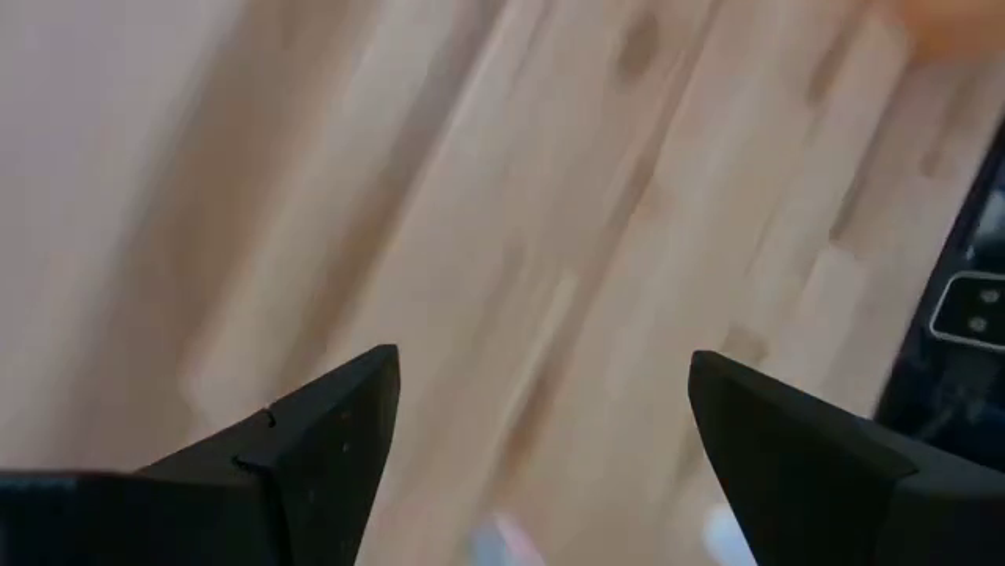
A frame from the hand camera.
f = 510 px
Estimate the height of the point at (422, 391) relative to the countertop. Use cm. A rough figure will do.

0

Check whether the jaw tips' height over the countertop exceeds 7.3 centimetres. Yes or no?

Yes

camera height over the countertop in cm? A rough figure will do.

22

